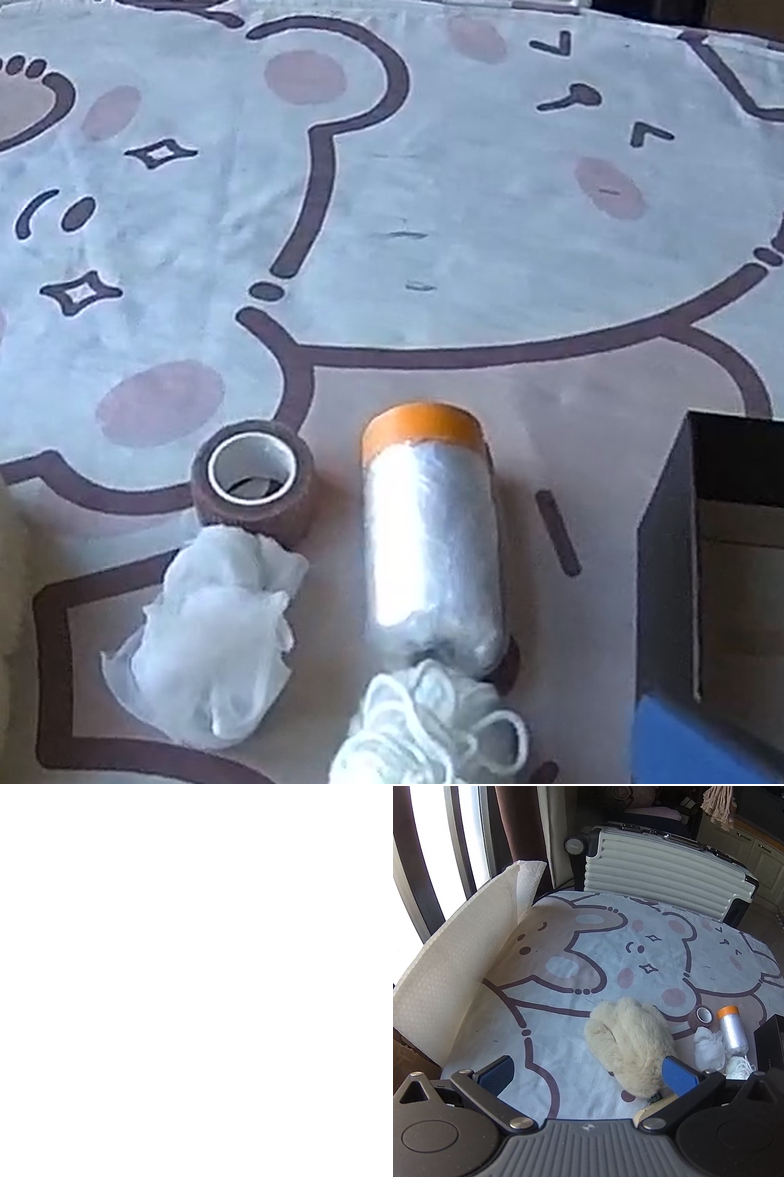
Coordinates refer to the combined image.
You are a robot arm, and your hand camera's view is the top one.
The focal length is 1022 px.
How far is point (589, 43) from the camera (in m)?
0.536
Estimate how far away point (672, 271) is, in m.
0.433
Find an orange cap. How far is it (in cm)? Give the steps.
Location: (423, 426)
Edge pixels: (363, 435), (479, 423)
Apparent size = sqrt((479 - 363)**2 + (435 - 423)**2) = 117 px
True size ~ 4.0 cm
Distance from the camera = focal length * true size / apparent size = 1022 * 4.0 / 117 = 34.9 cm
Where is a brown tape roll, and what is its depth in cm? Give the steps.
Location: (250, 473)
Edge pixels: (194, 461), (313, 490)
Apparent size = sqrt((313 - 194)**2 + (490 - 461)**2) = 122 px
True size ~ 4.3 cm
Distance from the camera = focal length * true size / apparent size = 1022 * 4.3 / 122 = 36.0 cm
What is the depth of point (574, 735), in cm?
31.0
